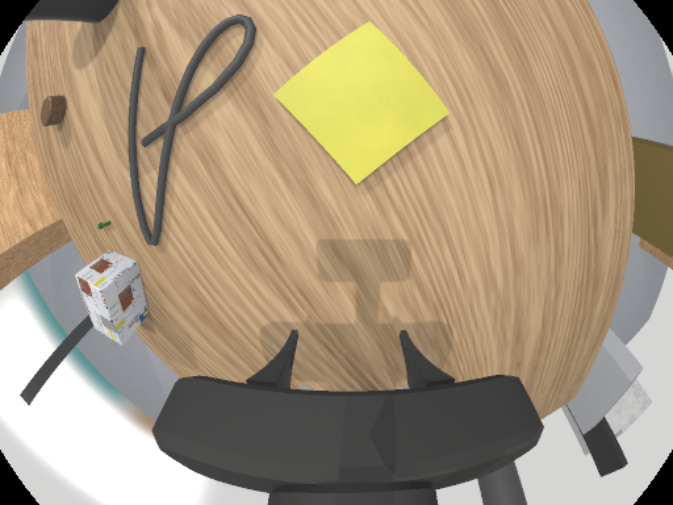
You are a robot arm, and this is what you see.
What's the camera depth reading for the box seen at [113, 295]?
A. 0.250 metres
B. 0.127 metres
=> B.
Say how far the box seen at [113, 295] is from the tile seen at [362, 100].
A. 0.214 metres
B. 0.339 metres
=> A.
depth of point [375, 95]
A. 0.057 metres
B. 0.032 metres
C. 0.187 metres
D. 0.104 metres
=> D.
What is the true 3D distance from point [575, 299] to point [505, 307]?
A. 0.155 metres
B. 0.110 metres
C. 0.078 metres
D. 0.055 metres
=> B.
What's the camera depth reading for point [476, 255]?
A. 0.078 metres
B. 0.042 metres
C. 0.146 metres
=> C.
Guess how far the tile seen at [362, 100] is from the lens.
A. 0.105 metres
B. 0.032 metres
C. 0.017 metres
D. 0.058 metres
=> A.
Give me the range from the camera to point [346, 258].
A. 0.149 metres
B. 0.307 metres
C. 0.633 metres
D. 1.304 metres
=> A.
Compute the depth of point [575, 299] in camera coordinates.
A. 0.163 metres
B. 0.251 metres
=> A.
